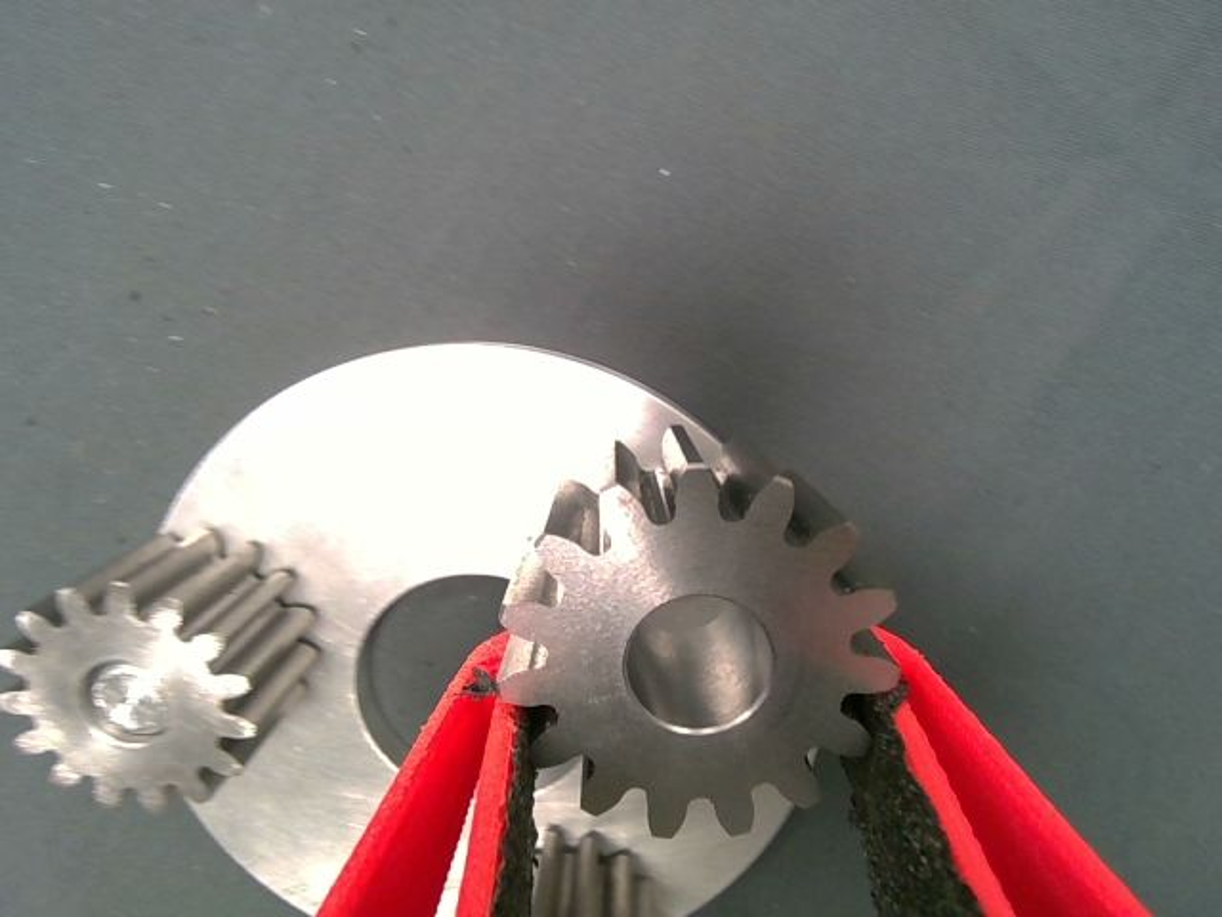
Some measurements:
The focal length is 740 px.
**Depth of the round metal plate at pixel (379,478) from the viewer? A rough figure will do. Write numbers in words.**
fourteen centimetres

